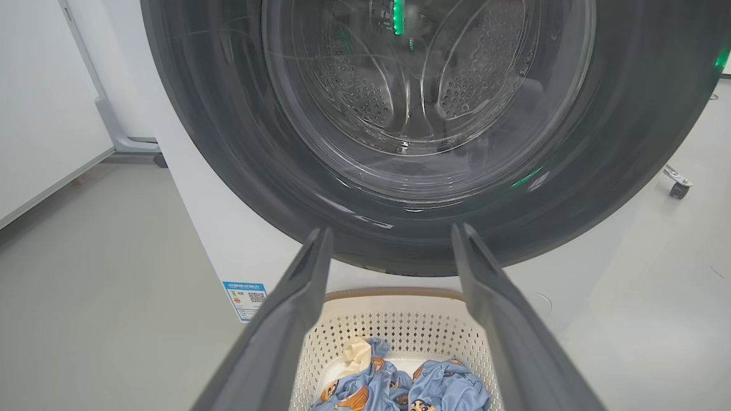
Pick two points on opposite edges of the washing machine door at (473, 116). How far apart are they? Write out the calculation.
Actual size: about 49.2 cm
Endpoints: (178, 116), (699, 116)
Size in the image = 699 - 178 = 521 px
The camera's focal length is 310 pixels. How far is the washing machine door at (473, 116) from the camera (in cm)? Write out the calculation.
Distance = focal length * actual size / size in the image = 310 * 49.2 / 521 = 29.3 cm
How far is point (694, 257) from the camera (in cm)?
76.1
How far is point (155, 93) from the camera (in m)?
0.318
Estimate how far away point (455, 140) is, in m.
0.384
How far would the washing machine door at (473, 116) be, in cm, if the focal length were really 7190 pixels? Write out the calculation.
Distance = focal length * actual size / size in the image = 7190 * 49.2 / 521 = 679.0 cm
